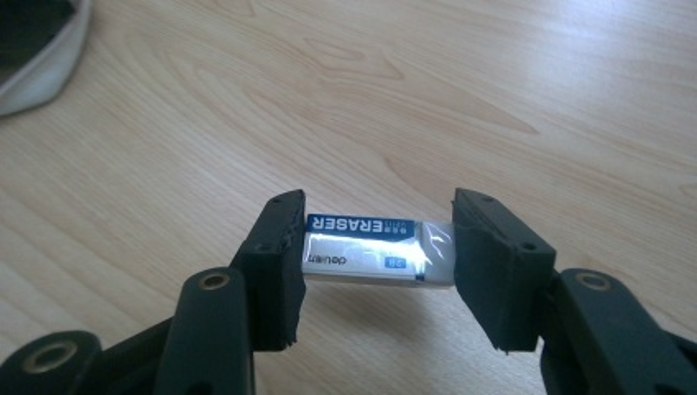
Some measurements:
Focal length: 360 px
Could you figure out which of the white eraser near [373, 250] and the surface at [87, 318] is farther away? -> The surface at [87, 318] is farther.
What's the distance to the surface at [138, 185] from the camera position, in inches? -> It's 6.4 inches away.
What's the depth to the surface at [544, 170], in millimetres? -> The depth is 164 millimetres.
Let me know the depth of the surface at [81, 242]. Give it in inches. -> 5.9 inches or so.
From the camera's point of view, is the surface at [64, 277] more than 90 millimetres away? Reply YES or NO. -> YES.
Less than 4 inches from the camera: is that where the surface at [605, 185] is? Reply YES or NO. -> NO.
